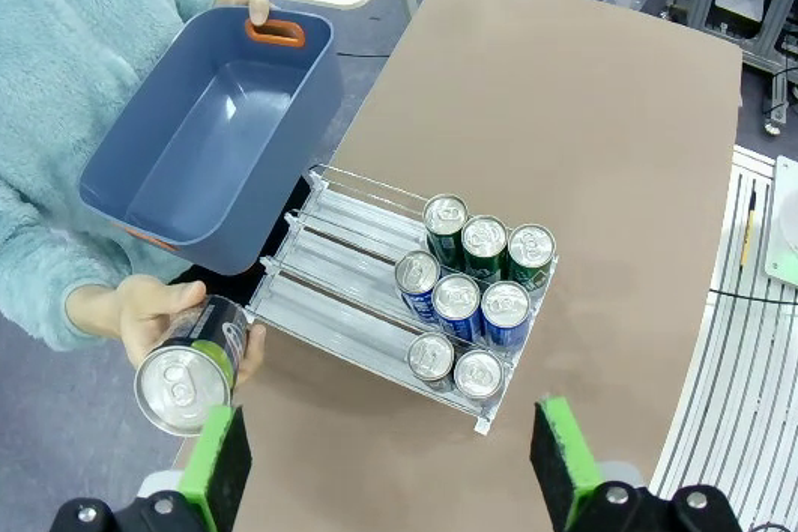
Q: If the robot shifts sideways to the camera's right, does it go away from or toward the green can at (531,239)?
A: toward
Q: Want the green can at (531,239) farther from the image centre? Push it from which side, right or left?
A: left
